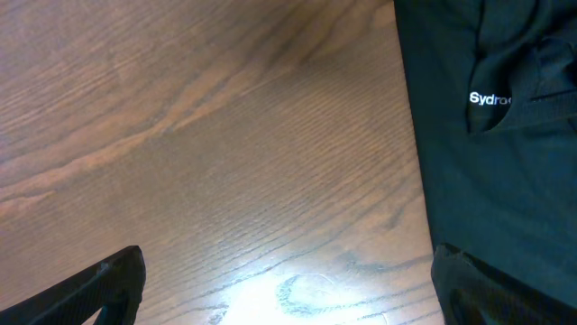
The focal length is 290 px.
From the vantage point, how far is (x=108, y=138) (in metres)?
0.30

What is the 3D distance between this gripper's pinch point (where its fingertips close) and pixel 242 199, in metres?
0.20

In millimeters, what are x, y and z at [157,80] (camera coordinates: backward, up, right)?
(-295, 82, -130)

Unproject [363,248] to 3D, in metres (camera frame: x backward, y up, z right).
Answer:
(-0.280, -0.084, 0.075)

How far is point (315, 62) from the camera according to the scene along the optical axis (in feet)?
0.94

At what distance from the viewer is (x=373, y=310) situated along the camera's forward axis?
278 mm

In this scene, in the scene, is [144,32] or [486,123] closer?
[486,123]

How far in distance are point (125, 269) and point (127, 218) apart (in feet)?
0.78

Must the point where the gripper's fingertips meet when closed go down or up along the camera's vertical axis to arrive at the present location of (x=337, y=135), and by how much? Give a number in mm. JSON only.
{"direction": "up", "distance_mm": 59}

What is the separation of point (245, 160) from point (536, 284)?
0.29m

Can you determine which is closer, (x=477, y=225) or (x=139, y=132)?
(x=477, y=225)

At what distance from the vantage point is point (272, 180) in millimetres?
286

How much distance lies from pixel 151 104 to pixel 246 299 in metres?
0.22

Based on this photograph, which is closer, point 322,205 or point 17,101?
point 322,205

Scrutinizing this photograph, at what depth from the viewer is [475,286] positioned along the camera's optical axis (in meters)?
0.07

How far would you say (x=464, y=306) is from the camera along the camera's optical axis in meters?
0.08

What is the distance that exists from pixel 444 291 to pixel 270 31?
0.27 meters

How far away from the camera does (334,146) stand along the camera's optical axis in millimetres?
284

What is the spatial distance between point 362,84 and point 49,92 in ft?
1.06

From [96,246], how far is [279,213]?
0.19m

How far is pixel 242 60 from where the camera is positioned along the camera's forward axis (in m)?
0.29

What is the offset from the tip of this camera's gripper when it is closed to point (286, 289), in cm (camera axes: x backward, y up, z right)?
(-18.8, -8.9, 0.1)

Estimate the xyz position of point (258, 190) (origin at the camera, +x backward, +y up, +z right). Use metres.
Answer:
(-0.287, -0.028, -0.027)

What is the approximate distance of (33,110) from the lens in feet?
0.99

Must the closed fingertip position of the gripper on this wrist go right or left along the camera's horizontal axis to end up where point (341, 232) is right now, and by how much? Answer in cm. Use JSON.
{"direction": "right", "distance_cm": 5.3}
